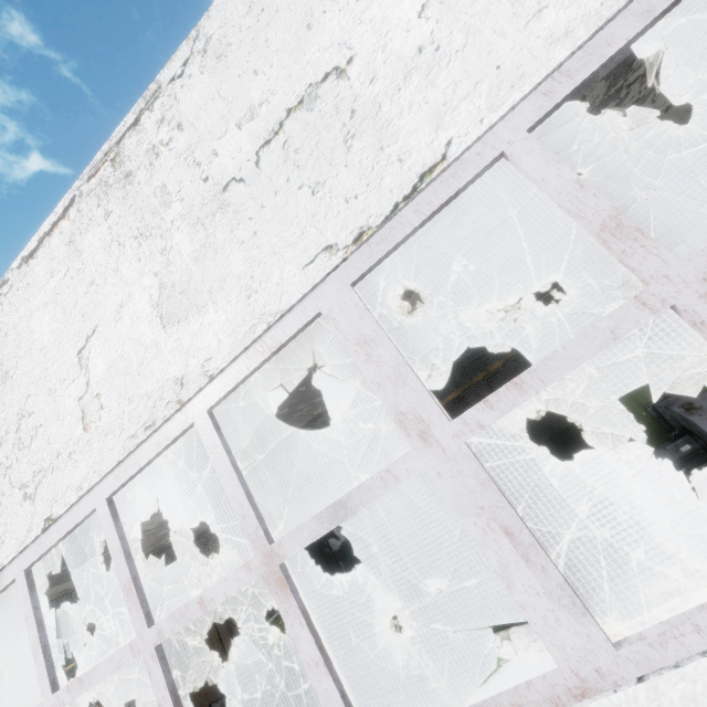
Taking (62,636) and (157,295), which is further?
(62,636)

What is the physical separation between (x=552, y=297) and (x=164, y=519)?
1993 centimetres

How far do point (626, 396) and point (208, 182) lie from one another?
9.53 metres

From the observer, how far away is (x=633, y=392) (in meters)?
8.16

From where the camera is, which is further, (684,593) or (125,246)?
(684,593)

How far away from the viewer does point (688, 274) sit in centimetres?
161

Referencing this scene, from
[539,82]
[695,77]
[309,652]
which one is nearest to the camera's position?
[539,82]

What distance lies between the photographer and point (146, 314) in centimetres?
297

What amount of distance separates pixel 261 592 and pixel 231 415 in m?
6.53

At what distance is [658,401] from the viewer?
7949mm

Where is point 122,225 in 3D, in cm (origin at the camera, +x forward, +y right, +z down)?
(323, -212, -117)

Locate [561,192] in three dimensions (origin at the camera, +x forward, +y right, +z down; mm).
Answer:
(1860, 1096, -846)

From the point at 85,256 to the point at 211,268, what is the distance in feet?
5.40

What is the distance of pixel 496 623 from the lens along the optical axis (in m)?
6.45

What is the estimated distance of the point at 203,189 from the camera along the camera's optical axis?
9.41 ft

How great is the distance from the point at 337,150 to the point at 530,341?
20.8ft

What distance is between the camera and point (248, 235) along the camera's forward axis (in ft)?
8.62

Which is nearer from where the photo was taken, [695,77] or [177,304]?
[177,304]

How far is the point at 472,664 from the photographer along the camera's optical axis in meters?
6.15

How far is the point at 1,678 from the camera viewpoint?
441 inches

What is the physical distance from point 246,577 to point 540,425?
18.5 meters

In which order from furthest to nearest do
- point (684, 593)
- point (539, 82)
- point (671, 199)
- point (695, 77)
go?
point (671, 199) → point (695, 77) → point (684, 593) → point (539, 82)

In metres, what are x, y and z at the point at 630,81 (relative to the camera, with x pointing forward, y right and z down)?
(5.93, 4.64, -4.57)
